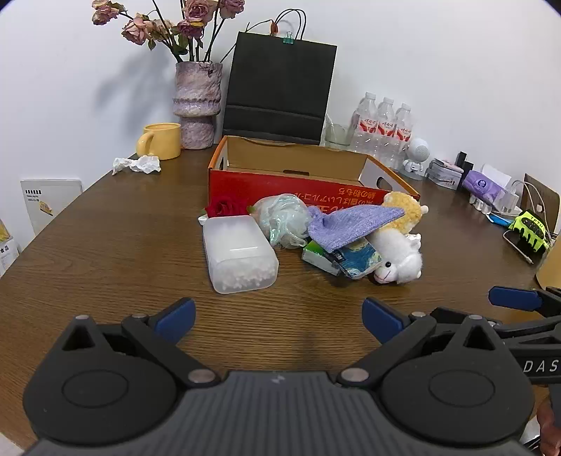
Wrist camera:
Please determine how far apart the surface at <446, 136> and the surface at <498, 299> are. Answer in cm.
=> ~81 centimeters
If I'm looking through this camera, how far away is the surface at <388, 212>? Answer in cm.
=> ~26 centimeters
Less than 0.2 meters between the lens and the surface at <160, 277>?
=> No
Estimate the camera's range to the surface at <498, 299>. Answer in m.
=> ~0.18 meters
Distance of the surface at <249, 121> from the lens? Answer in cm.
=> ~62 centimeters
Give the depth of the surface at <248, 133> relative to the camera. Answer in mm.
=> ~637 millimeters
